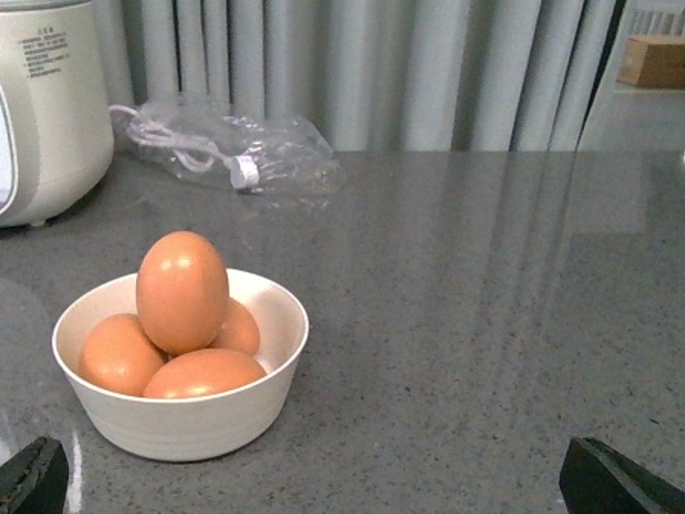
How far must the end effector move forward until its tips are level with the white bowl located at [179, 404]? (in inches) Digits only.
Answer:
4.4
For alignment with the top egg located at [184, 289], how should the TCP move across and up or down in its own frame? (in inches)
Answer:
left: 1.5, down: 2.1
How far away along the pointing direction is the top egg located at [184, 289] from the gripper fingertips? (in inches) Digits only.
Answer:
6.3
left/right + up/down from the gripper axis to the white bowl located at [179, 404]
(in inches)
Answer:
left: 1.5, down: 3.1
